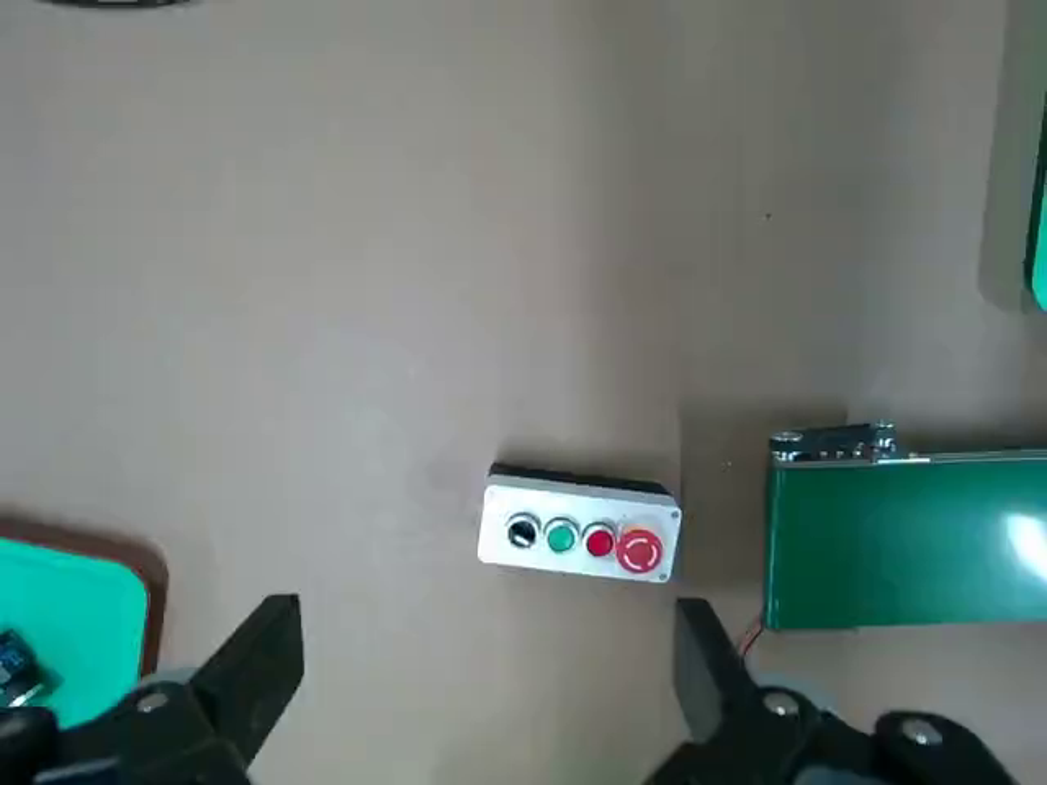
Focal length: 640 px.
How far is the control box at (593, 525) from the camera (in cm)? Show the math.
Real size ~ 16.9 cm
Endpoints: (483, 512), (678, 536)
Apparent size = sqrt((678 - 483)**2 + (536 - 512)**2) = 196 px
Depth = focal length * real size / apparent size = 640 * 16.9 / 196 = 55.2 cm
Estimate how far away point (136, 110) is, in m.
0.542
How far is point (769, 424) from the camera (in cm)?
60.0
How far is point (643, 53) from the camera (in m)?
0.538
